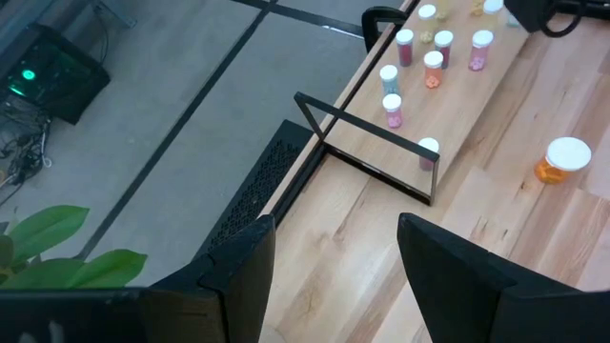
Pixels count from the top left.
[request] gripper has to go right for the orange bottle at <566, 158>?
[reply] yes
[request] How far forward of the tool tip is the orange bottle at <566, 158>, along the tool axis?
[reply] 11 inches
